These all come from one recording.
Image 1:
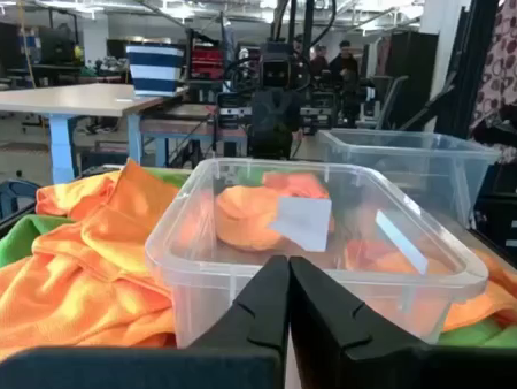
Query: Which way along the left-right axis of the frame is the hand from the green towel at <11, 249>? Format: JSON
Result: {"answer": "right"}
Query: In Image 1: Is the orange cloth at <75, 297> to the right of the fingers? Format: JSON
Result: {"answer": false}
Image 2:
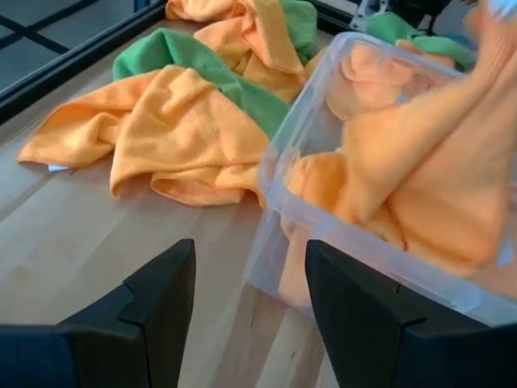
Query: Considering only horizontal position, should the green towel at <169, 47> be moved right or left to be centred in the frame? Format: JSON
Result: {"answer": "right"}
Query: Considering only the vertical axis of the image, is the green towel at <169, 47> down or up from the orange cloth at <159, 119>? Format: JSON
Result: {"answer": "up"}
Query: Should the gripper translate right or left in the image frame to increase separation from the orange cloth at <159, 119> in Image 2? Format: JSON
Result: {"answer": "right"}
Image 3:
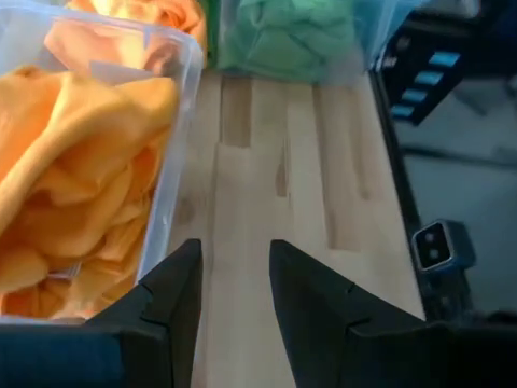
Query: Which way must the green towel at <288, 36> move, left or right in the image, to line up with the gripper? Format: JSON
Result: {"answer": "left"}
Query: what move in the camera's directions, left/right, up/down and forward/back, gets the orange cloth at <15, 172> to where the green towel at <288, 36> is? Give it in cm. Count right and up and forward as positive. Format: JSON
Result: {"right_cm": 19.9, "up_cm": 19.1, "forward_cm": 26.3}
